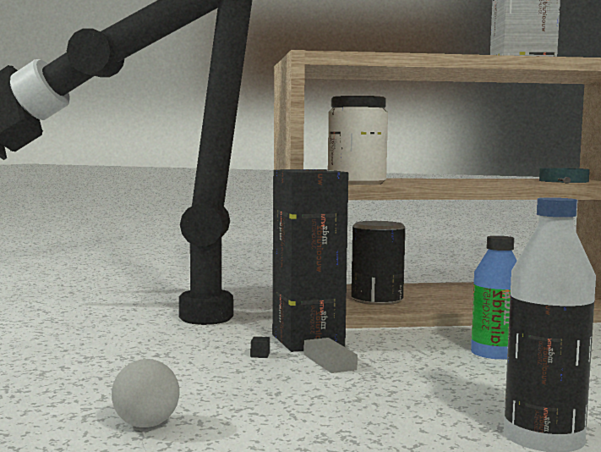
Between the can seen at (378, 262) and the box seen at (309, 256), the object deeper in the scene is the can.
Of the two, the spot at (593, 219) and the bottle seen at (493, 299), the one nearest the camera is the bottle seen at (493, 299).
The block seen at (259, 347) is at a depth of 82 cm.
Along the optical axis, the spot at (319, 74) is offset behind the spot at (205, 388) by 32 cm.
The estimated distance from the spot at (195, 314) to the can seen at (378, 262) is 26 cm.
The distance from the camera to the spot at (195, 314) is 96 cm.
